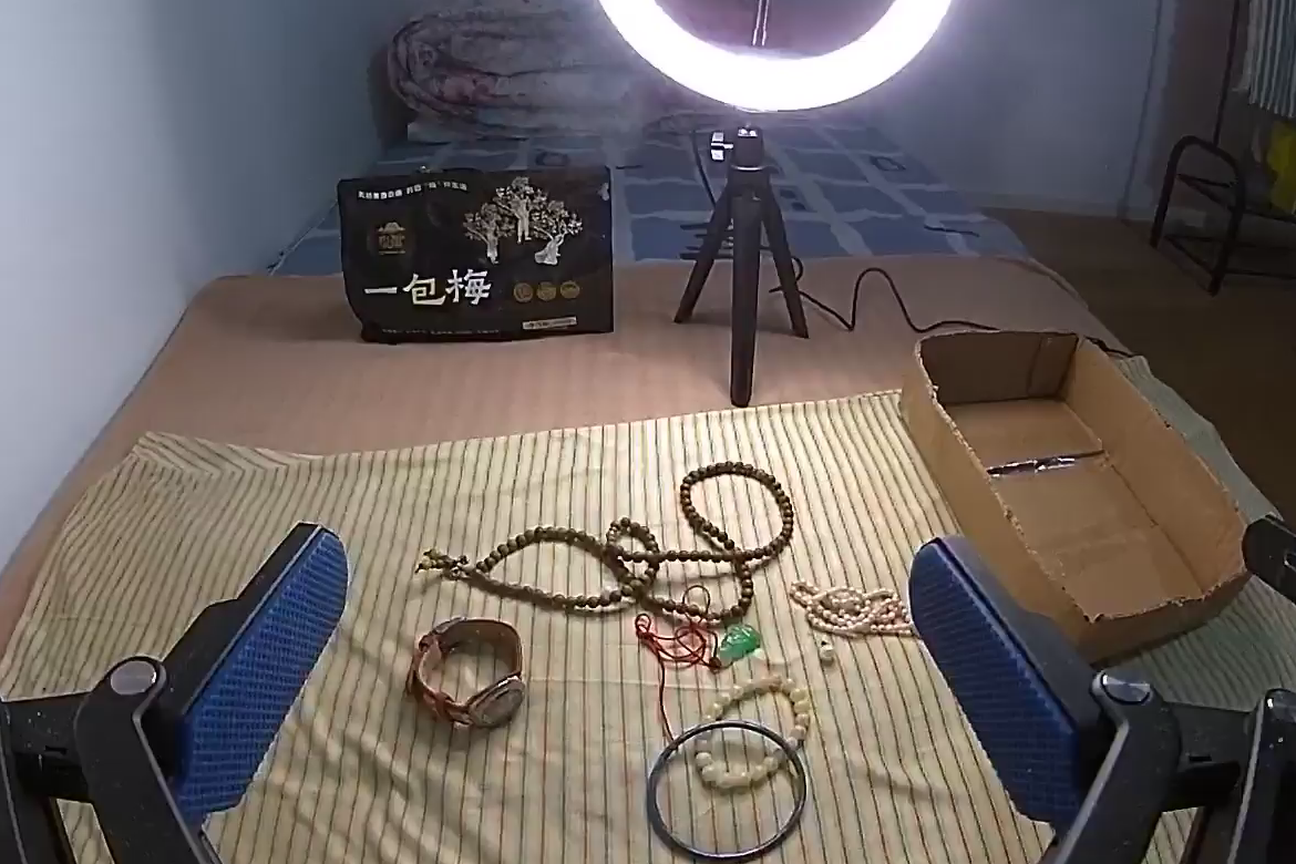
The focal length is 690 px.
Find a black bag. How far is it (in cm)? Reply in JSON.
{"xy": [461, 254], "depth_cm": 57.1}
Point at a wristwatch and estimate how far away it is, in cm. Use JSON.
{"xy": [497, 699], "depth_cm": 28.8}
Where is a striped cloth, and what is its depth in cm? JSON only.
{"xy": [387, 844], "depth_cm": 23.3}
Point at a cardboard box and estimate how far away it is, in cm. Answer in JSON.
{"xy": [1070, 484], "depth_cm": 40.4}
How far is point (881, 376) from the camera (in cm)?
54.8
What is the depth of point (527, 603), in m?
0.359
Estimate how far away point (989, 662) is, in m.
0.076
